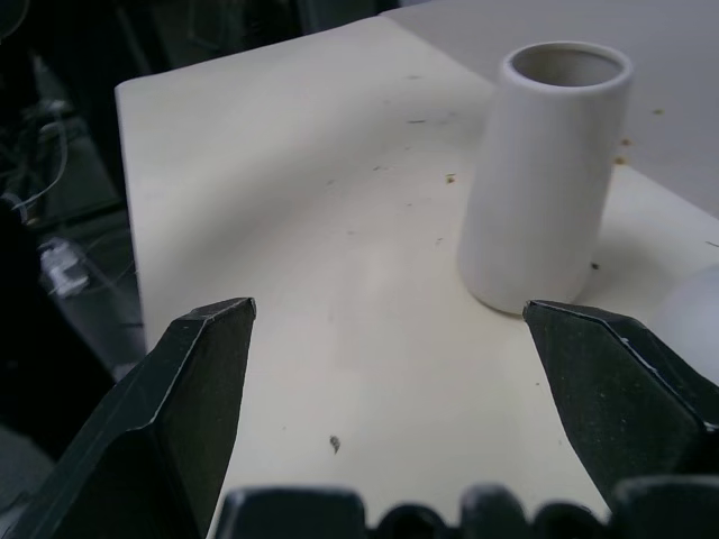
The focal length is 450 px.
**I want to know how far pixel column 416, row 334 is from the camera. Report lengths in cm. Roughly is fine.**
27

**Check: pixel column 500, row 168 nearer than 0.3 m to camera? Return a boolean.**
True

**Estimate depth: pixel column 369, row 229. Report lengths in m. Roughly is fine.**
0.34

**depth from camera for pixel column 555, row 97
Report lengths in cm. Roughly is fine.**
18

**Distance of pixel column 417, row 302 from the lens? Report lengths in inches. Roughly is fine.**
11

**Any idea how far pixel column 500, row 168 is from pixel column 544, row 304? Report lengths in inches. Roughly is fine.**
5

